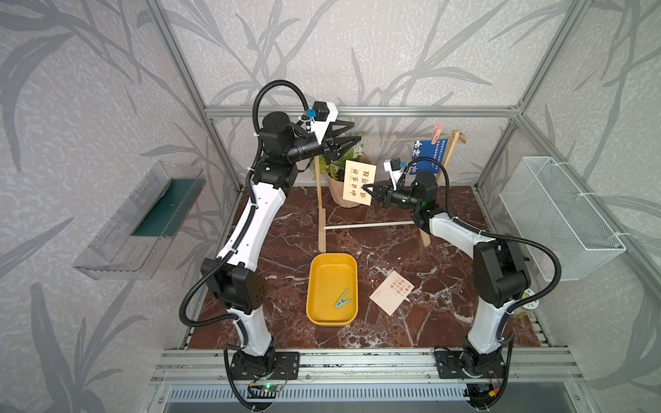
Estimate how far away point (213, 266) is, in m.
0.461
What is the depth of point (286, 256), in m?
0.990
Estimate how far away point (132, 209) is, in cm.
66.9
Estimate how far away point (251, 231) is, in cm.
49.3
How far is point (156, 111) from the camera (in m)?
0.756
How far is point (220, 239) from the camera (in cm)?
109.8
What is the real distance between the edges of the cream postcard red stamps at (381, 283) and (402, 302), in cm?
9.3
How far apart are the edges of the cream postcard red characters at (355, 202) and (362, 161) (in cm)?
14.2
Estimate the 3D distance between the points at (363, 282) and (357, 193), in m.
0.326
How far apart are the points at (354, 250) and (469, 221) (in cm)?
52.0
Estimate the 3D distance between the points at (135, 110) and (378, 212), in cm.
88.1
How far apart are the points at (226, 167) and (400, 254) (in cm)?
85.0
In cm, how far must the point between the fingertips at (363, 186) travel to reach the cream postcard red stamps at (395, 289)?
38.5
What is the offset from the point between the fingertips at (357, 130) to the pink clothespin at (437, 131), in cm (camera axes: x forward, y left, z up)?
7.7, -22.8, 2.1
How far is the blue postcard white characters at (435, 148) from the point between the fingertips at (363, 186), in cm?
25.2
